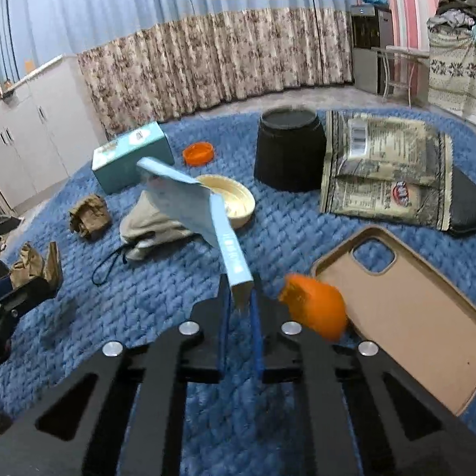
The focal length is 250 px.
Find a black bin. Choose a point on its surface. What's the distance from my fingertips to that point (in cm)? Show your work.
Where the fingertips would meet: pixel (241, 283), depth ≈ 12.9 cm
Black bin: pixel (288, 151), depth ≈ 21.5 cm
Forward = object depth − fingertip depth = 21.5 − 12.9 = 8.6 cm
Right of the fingertips ≈ 4.3 cm
Down from the fingertips ≈ -9.3 cm
Total distance = √(forward² + right² + down²) = √(8.6² + 4.3² + (-9.3)²) = 13.4 cm
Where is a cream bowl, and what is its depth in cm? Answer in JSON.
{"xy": [233, 200], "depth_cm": 21.8}
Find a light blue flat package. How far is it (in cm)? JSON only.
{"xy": [196, 209], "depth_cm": 15.2}
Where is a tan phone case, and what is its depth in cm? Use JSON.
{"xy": [404, 314], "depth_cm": 12.1}
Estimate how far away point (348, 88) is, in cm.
235.5
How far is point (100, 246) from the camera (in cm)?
22.1
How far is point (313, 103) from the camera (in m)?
2.025
